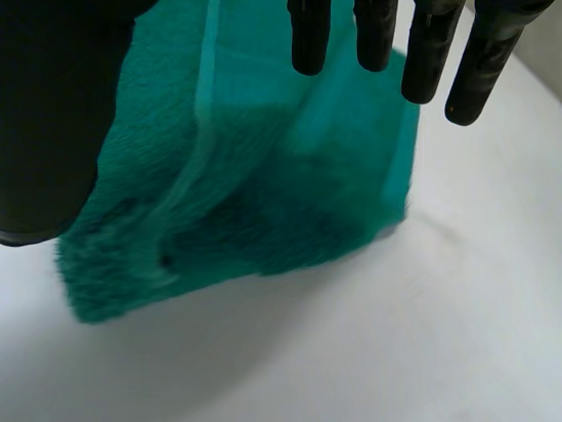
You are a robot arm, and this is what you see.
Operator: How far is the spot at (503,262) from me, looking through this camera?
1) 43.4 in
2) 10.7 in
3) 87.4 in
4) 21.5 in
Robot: 2
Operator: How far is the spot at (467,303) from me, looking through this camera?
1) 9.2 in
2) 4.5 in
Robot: 1
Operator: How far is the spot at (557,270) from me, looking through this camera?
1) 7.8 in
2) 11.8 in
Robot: 2
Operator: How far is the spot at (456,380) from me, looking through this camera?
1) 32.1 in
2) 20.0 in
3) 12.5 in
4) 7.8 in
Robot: 4
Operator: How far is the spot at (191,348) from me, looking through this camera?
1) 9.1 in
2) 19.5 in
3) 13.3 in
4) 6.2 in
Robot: 4
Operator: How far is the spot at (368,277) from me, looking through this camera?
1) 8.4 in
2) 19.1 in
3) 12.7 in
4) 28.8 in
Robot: 1
